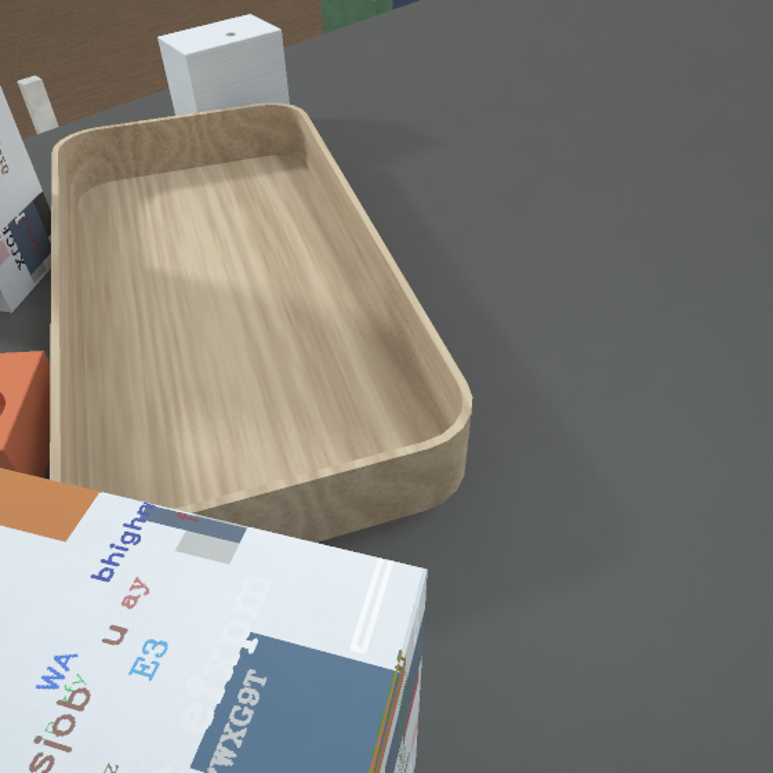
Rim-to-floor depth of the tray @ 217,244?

38 millimeters.

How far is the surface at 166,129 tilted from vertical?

0°.

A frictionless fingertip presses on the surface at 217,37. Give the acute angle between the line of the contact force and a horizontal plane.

89°.

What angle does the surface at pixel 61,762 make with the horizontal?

0°.

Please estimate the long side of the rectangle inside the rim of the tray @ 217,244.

328 millimeters.

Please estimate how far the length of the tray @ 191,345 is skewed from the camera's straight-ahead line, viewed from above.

18°.

